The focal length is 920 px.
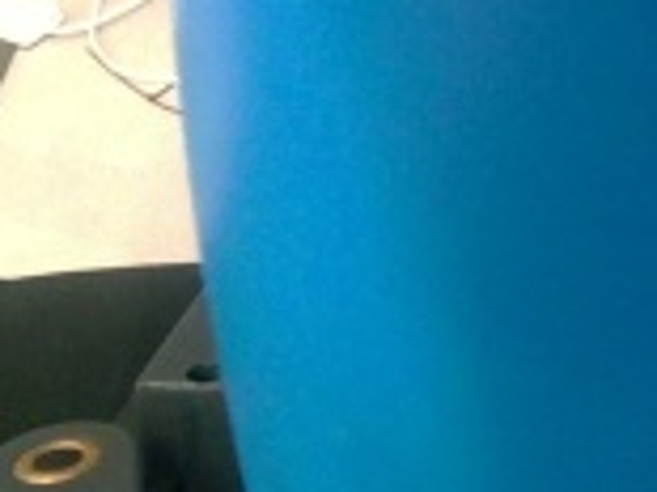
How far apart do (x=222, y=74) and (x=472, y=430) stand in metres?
0.023

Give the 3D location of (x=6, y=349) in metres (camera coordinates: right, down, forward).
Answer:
(-0.116, 0.038, 0.361)

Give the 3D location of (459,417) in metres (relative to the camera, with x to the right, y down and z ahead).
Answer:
(0.007, 0.009, 0.050)

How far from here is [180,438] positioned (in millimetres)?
84

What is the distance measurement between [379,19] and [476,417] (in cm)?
2.2

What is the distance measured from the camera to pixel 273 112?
0.048 m

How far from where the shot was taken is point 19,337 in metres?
0.365

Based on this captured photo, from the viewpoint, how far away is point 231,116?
0.169ft

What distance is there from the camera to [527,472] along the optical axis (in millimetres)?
49

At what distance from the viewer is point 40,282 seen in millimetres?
393

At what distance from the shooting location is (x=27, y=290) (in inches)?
15.24

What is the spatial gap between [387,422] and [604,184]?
2.0 cm

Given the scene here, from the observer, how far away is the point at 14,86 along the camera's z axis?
1697 millimetres

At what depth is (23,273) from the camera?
133.5 cm

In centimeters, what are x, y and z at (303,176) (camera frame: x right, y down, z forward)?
(-0.1, -0.4, 4.9)
